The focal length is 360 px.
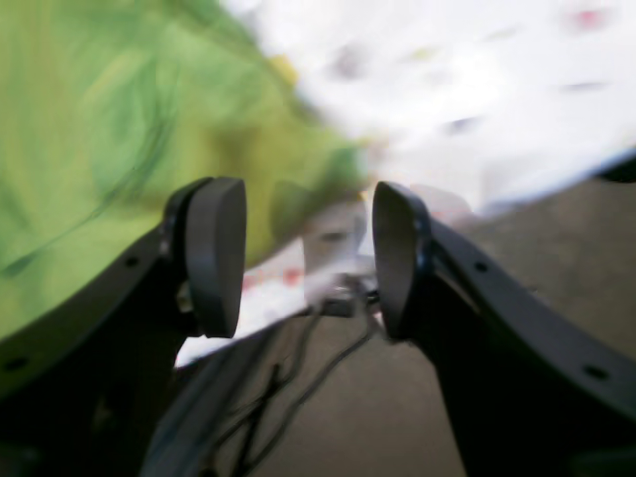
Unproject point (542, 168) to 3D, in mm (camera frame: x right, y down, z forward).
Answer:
(79, -25, 131)

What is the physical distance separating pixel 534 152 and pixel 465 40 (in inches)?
1.78

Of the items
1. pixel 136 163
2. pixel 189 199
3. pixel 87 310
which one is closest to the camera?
pixel 87 310

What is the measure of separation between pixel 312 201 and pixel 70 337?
10.0 centimetres

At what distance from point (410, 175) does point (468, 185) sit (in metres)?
0.021

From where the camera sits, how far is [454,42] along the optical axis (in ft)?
0.404

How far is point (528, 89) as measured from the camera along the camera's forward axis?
12.3 cm

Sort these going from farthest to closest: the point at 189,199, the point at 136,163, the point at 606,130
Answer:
the point at 136,163 → the point at 606,130 → the point at 189,199

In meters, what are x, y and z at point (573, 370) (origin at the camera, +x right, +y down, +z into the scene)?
(0.036, 0.019, 0.052)

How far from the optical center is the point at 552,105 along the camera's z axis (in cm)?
12.3

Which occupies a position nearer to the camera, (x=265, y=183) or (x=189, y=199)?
(x=189, y=199)

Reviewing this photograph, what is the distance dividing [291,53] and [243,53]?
0.060 feet

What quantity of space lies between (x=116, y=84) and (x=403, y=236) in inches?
5.08

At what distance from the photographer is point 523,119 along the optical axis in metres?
0.127

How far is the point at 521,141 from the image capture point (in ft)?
0.424

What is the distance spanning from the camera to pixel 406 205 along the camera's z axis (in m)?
0.088

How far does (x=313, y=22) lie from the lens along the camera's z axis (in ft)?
0.431

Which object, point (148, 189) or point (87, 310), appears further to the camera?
point (148, 189)

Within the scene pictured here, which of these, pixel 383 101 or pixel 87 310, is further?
pixel 383 101

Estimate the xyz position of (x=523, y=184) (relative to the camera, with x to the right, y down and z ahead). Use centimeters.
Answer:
(7.4, -2.0, 13.4)

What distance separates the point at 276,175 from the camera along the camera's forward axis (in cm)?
13.6

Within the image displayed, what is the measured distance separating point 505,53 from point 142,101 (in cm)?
13.2

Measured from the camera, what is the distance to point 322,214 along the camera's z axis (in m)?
0.149
